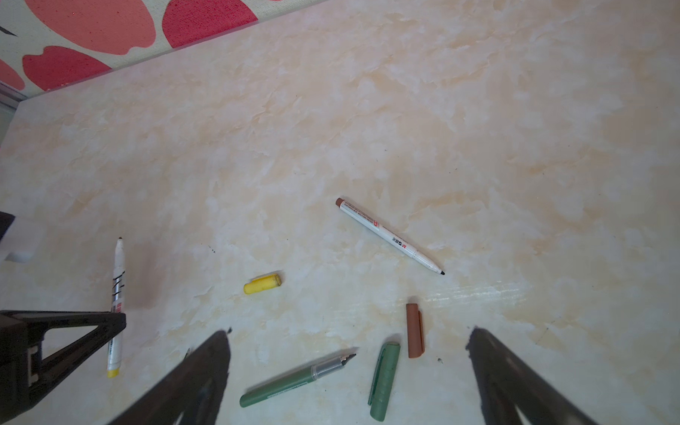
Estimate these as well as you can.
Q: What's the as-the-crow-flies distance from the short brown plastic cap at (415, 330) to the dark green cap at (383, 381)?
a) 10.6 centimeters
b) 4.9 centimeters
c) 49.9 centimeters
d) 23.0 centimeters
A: b)
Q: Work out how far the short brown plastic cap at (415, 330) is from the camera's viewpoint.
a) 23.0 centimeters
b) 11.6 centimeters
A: a)
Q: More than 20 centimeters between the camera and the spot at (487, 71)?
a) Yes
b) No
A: a)
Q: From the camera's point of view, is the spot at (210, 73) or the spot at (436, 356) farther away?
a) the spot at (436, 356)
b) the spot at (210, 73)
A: b)
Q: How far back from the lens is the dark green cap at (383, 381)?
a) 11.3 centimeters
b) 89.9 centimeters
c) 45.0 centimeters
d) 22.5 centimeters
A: d)
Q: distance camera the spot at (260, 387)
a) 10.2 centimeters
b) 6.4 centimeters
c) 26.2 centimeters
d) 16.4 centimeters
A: c)
